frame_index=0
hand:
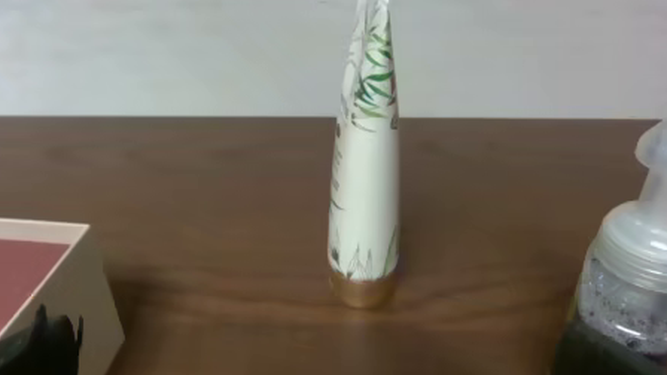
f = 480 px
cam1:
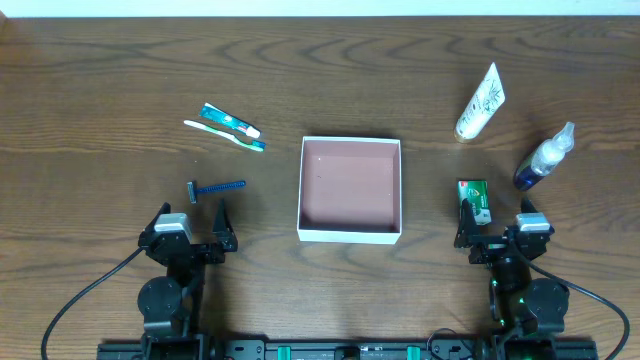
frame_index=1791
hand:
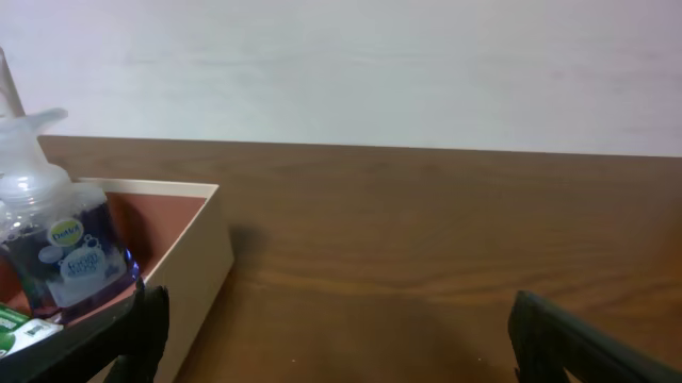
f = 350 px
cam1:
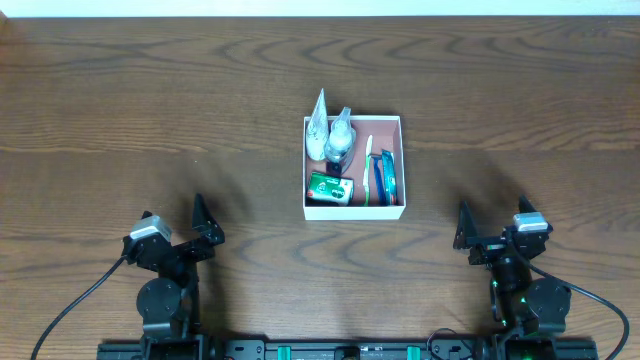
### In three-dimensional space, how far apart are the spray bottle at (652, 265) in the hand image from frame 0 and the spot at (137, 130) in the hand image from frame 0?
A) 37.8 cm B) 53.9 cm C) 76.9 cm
B)

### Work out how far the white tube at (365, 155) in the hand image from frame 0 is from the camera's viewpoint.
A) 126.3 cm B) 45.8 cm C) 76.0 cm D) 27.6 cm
D)

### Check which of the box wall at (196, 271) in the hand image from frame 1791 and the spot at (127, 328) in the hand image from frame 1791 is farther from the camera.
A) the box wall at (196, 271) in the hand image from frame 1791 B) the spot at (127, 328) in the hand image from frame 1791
A)

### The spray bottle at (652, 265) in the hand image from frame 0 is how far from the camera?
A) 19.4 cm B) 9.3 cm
A)

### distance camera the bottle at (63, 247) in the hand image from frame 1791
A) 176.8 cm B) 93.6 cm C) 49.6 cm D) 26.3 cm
D)

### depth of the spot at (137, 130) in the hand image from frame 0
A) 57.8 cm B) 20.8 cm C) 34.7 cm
A)

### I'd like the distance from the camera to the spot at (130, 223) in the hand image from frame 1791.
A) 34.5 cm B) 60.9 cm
A)

